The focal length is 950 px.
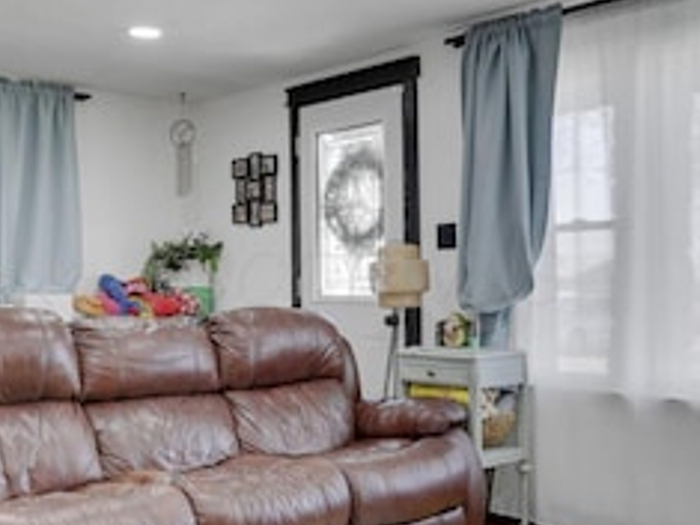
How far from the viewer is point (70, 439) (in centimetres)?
336

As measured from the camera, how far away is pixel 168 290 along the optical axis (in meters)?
6.08

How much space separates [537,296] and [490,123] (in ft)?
2.67

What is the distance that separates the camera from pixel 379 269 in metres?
4.50

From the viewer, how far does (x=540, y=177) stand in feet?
13.5

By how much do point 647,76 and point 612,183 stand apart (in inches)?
17.8

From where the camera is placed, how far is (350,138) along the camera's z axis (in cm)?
533

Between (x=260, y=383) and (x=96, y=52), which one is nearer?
(x=260, y=383)

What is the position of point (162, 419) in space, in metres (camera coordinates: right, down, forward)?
(-0.71, 0.60, 3.63)

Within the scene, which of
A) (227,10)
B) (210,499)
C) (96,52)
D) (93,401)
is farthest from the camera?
(96,52)

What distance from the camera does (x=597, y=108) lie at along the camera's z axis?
157 inches

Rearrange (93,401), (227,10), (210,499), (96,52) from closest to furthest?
1. (210,499)
2. (93,401)
3. (227,10)
4. (96,52)

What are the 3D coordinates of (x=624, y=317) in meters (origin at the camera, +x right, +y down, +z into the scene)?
(1.13, 0.23, 3.89)

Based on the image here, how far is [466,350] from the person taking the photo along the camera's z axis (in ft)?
13.6

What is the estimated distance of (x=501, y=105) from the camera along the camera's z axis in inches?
168

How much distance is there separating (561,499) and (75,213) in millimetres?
3312

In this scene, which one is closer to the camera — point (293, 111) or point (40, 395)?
point (40, 395)

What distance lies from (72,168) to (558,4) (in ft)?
10.2

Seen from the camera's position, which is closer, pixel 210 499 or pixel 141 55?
pixel 210 499

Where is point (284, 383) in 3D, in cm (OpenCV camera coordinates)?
(-27, 51, 402)

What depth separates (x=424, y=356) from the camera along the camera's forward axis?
4.26m

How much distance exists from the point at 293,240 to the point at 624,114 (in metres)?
2.33

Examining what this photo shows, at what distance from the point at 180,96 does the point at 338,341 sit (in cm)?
271
